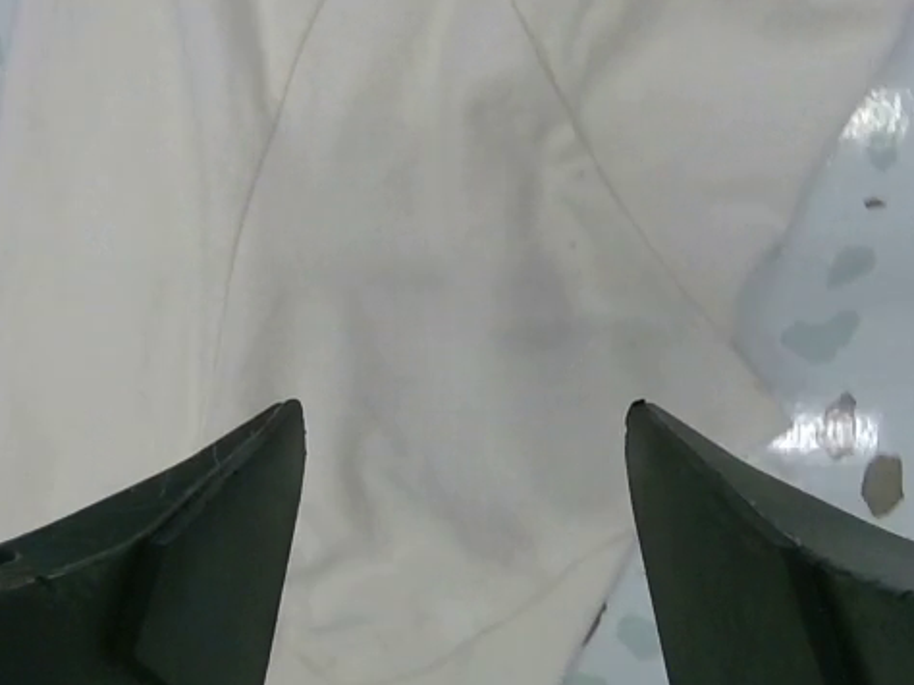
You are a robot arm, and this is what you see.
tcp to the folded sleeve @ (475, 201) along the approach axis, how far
That'd be 3.7 inches.
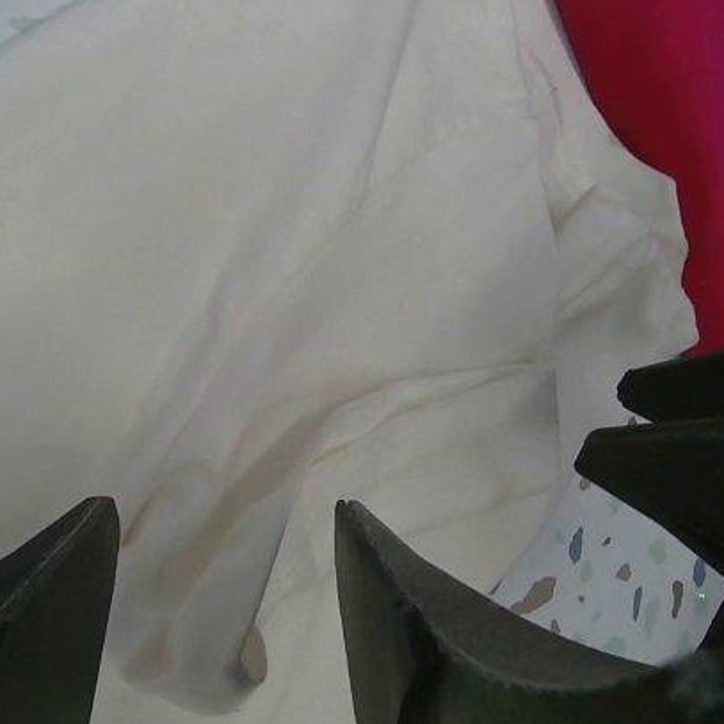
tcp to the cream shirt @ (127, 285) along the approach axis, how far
That'd be 3.0 inches.
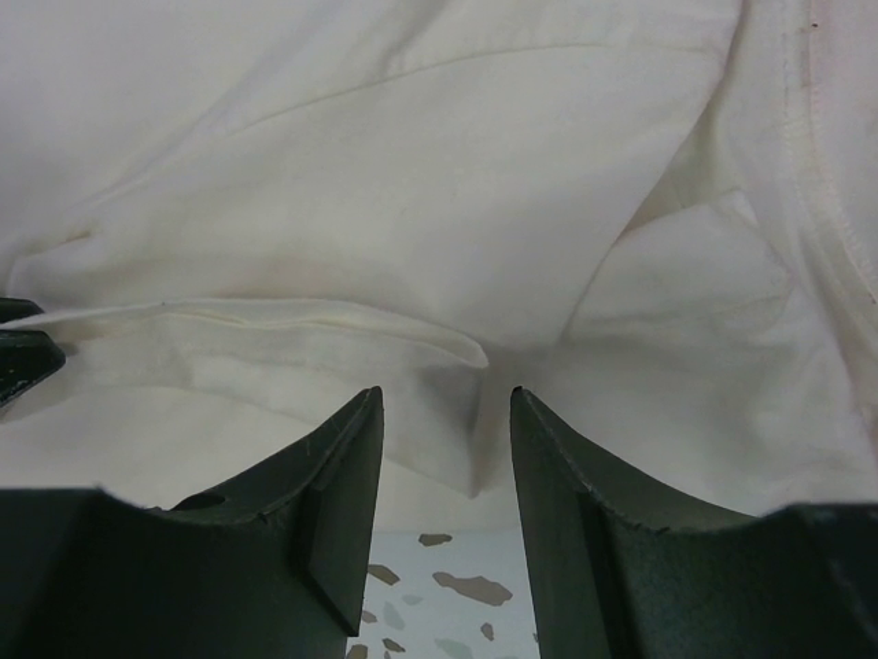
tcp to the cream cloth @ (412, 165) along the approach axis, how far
That'd be 2.6 inches.
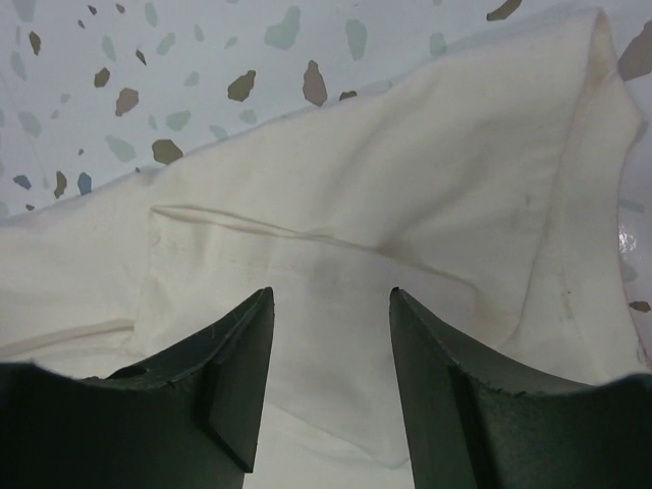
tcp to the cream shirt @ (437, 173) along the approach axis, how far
That'd be 2.6 inches.
